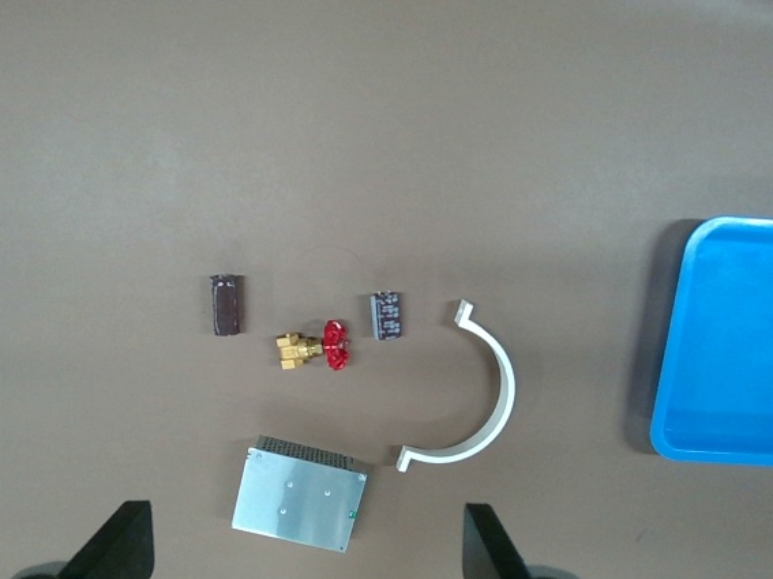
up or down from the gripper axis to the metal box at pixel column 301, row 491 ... down
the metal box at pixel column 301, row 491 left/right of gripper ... left
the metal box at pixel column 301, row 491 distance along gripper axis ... 39 centimetres
